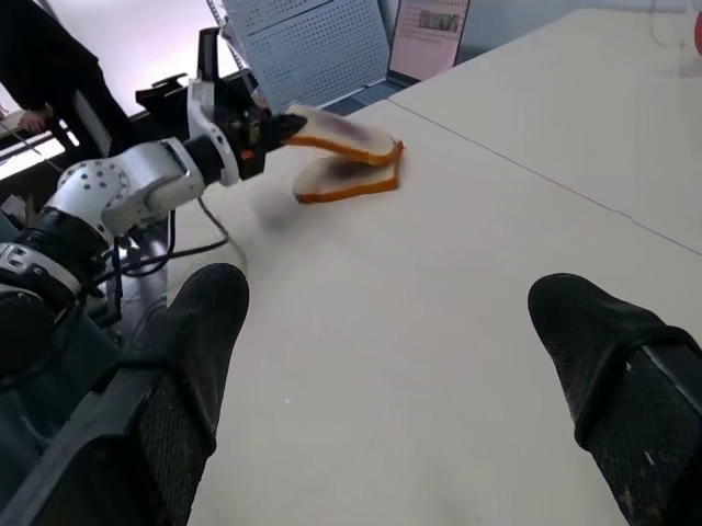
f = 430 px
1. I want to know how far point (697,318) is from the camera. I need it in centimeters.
Point (697,318) sits about 26.0 centimeters away.
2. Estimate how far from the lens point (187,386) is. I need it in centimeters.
About 6.9 centimeters.
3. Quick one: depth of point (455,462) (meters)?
0.236 meters or so.
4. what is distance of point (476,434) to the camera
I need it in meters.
0.244 meters from the camera.
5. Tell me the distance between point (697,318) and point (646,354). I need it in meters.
About 0.257 meters, straight-line.
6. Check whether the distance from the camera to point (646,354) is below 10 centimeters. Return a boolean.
true
